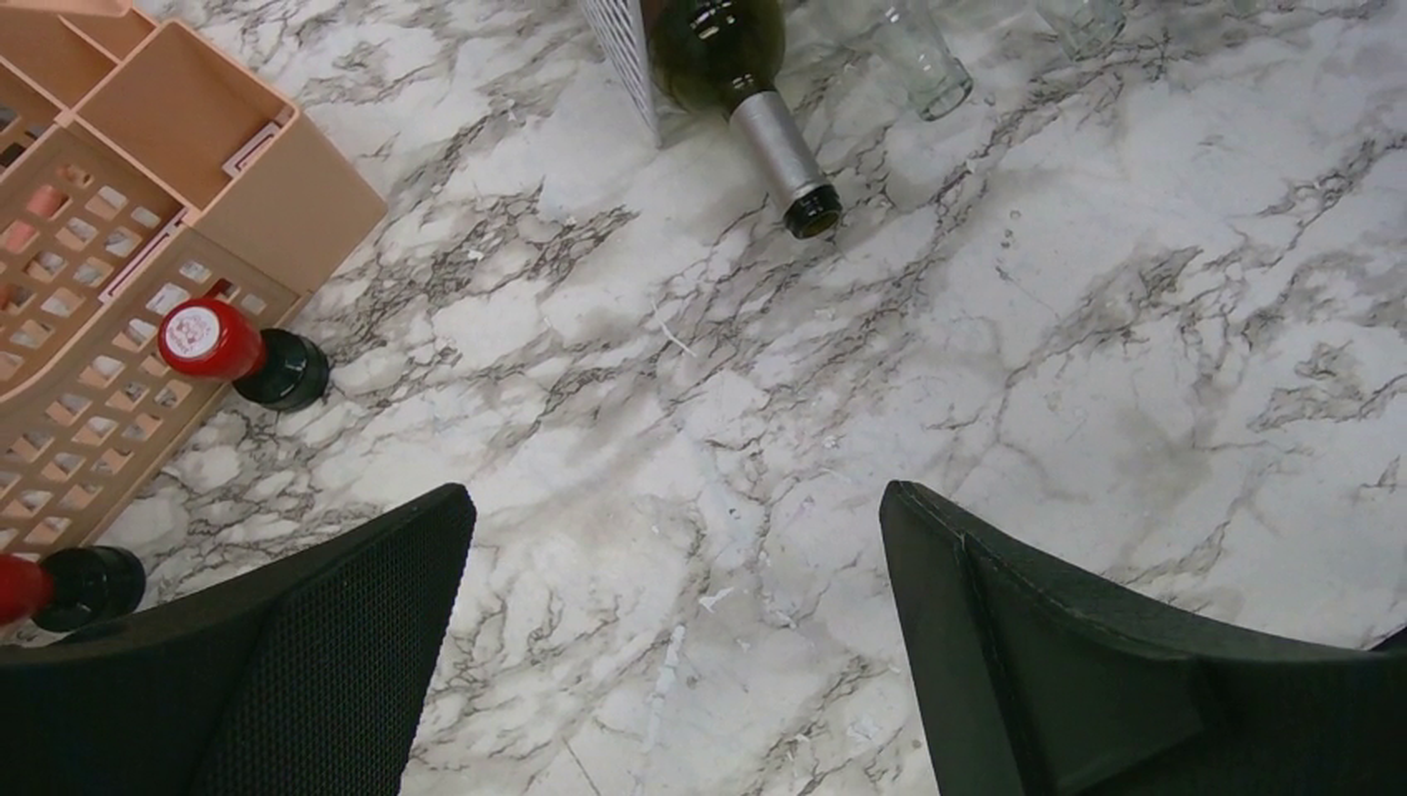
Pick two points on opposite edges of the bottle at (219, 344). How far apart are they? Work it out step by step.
Real size ~ 7.9 cm
Endpoints: (162, 321), (325, 387)
Size in the image = sqrt((325 - 162)**2 + (387 - 321)**2) = 176 px
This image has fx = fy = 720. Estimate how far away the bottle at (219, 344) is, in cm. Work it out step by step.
Depth = focal length * real size / size in the image = 720 * 7.9 / 176 = 32.3 cm
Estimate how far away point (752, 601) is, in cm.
35.2
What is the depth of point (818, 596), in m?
0.352
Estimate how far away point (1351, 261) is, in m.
0.385
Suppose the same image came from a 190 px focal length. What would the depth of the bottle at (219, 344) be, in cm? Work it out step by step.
Depth = focal length * real size / size in the image = 190 * 7.9 / 176 = 8.5 cm
